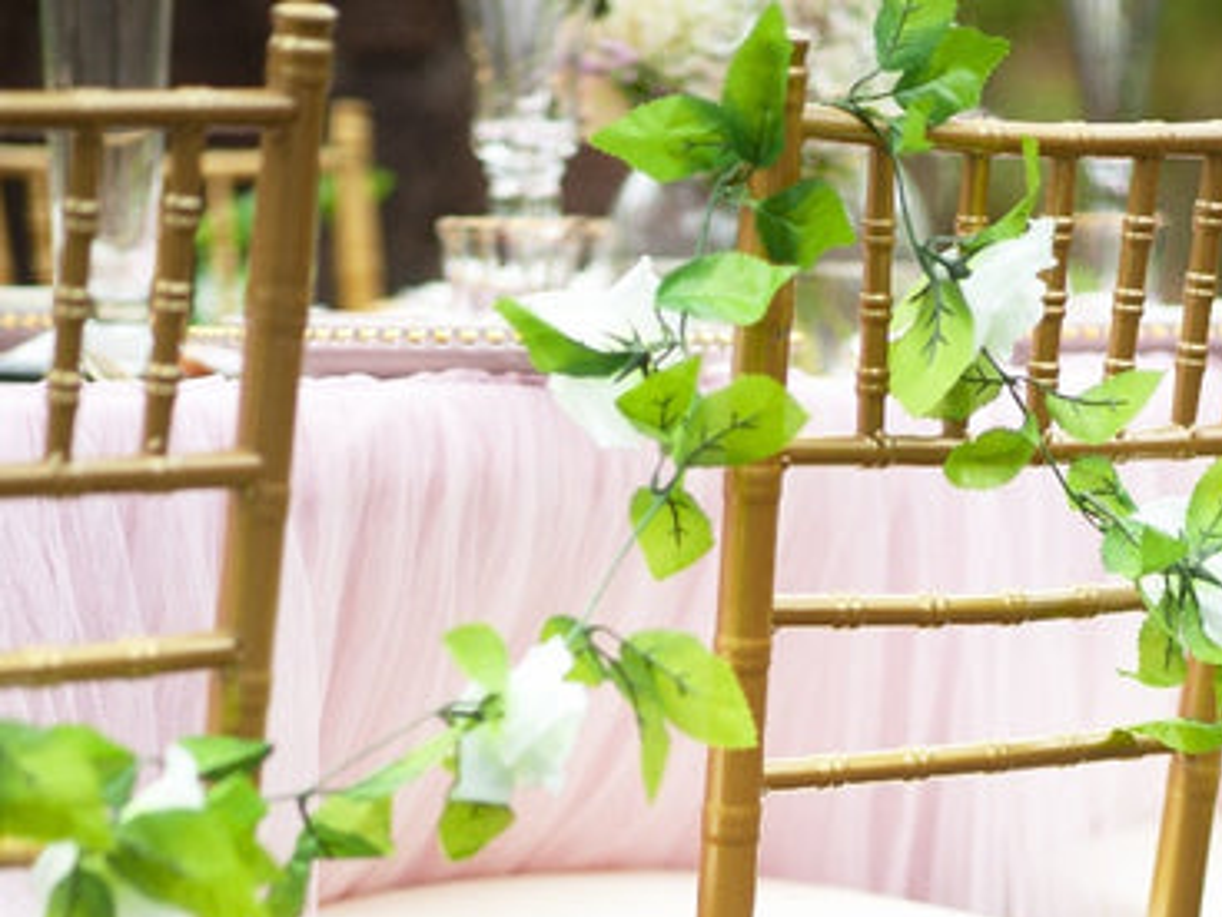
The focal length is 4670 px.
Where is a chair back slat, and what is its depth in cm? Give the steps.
Position in the image: (1200, 284)
Opposite edges: (1183, 423), (1217, 154)
Size in the image = sqrt((1217 - 1183)**2 + (423 - 154)**2) = 271 px
True size ~ 14.4 cm
Distance = focal length * true size / size in the image = 4670 * 14.4 / 271 = 248.1 cm
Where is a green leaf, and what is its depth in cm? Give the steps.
Position in the image: (190, 865)
Opposite edges: (121, 835), (257, 892)
Size in the image = sqrt((257 - 121)**2 + (892 - 835)**2) = 147 px
True size ~ 6.3 cm
Distance = focal length * true size / size in the image = 4670 * 6.3 / 147 = 200.1 cm
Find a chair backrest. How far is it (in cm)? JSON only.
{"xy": [931, 446], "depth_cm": 236.8}
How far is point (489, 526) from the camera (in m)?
2.683
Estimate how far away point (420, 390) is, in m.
2.646
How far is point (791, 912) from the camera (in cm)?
271.3
